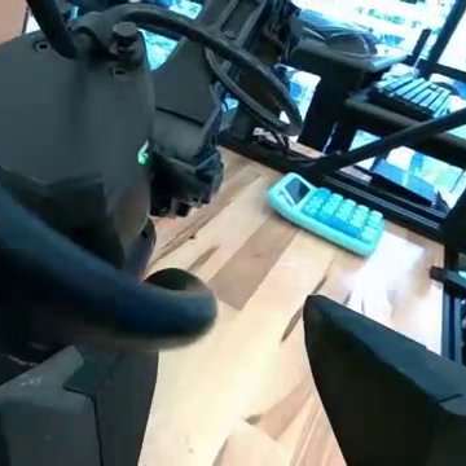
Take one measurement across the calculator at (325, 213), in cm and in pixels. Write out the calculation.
Actual size ≈ 15.4 cm
Endpoints: (271, 189), (379, 238)
Size in pixels = √((379 − 271)² + (238 − 189)²) = 119 px
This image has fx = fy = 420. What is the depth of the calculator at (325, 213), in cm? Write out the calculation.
Distance from the camera = focal length × actual size / size in pixels = 420 × 15.4 / 119 = 54.4 cm
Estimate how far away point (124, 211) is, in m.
0.140
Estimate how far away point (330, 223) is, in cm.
53.9
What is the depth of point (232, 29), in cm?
30.0
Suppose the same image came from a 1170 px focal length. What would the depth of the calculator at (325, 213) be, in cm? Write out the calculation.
Distance from the camera = focal length × actual size / size in pixels = 1170 × 15.4 / 119 = 151.4 cm
